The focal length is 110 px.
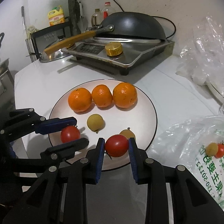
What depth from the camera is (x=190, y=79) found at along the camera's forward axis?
27.9cm

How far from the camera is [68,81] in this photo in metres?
0.28

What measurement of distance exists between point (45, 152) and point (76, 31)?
1051 millimetres

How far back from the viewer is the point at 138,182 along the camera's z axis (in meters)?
0.06

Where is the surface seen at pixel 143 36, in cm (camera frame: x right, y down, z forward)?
(10.5, -25.9, 28.2)

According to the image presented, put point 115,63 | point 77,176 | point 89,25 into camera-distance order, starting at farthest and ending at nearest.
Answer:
point 89,25
point 115,63
point 77,176

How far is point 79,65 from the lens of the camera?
34.7cm

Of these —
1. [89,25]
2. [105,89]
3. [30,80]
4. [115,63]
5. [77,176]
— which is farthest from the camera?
[89,25]

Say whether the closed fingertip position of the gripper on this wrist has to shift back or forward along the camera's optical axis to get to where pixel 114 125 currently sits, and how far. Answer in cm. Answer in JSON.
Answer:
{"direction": "forward", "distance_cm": 4.6}

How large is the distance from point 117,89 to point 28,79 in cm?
41.4

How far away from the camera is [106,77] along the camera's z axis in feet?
0.93

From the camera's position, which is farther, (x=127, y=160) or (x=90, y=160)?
(x=127, y=160)

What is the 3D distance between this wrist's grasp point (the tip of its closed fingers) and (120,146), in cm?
2.2

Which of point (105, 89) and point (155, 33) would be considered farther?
point (155, 33)

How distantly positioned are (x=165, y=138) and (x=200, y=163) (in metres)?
0.09

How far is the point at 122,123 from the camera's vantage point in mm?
176

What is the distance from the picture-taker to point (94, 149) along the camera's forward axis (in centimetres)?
9.7

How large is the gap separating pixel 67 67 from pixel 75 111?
0.26 metres

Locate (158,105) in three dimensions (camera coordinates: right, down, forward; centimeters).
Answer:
(9.7, -1.3, 20.9)

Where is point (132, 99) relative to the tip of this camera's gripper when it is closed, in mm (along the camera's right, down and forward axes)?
(28, -58, 45)

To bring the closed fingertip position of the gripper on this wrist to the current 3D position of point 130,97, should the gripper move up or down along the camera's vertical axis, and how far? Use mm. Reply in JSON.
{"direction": "up", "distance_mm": 61}

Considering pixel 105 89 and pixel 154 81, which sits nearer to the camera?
pixel 105 89

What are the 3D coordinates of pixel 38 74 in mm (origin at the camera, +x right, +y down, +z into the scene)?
(-309, -155, 347)

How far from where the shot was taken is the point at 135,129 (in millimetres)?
165

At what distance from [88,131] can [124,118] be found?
6.6 centimetres

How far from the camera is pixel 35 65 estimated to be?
449mm

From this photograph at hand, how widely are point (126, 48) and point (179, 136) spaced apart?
0.777 ft
